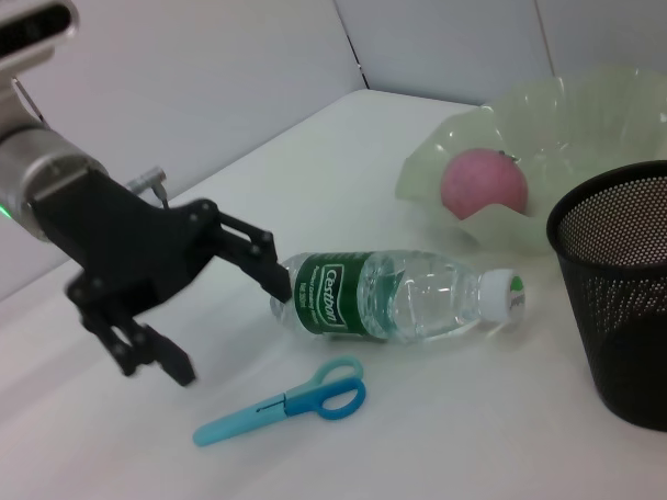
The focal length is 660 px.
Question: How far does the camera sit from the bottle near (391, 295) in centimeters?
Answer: roughly 42.2 cm

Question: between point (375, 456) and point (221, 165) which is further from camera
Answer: point (221, 165)

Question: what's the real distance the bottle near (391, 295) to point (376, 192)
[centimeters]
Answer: roughly 24.8 cm

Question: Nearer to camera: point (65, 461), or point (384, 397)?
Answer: point (384, 397)

